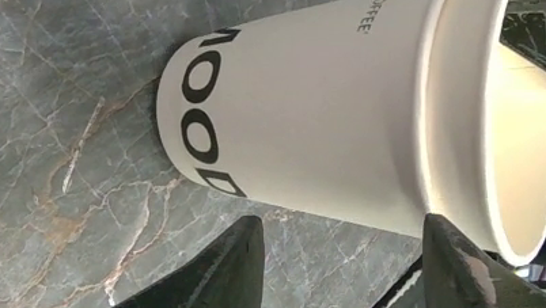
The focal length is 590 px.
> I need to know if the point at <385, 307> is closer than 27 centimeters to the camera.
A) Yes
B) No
B
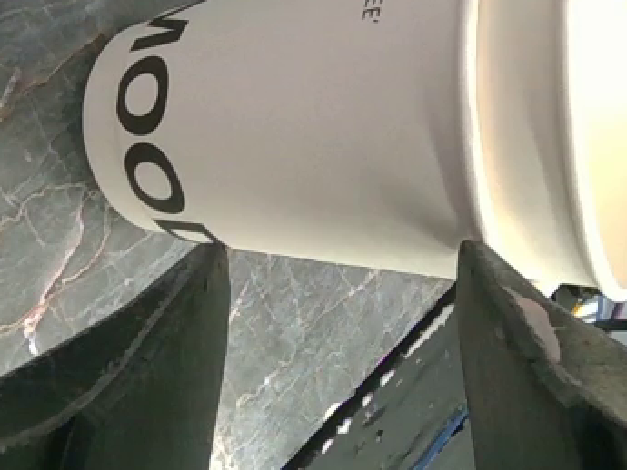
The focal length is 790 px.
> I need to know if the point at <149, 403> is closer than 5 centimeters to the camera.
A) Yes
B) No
B
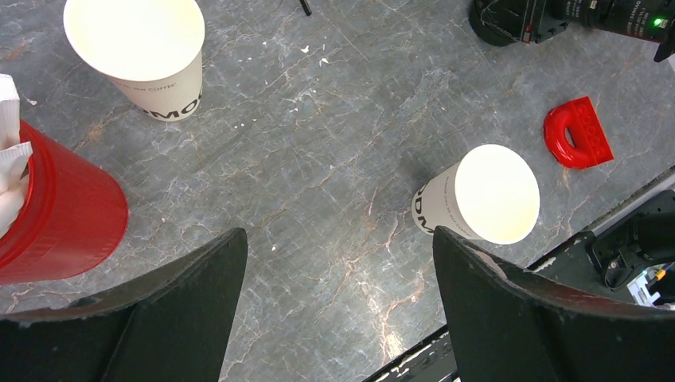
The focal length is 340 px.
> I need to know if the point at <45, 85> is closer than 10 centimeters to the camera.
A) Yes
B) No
B
